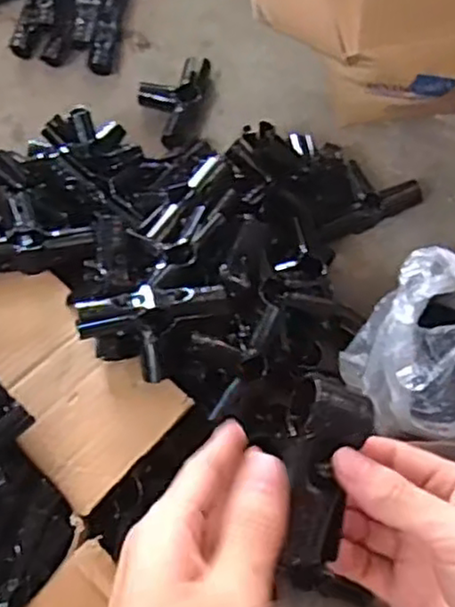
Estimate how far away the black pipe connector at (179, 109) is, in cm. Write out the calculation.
Endpoints: (186, 60), (186, 146)
True size ~ 11.2 cm
Size in the image = 146 - 60 = 86 px
Focal length ~ 700 px
Distance = focal length * true size / size in the image = 700 * 11.2 / 86 = 91.2 cm
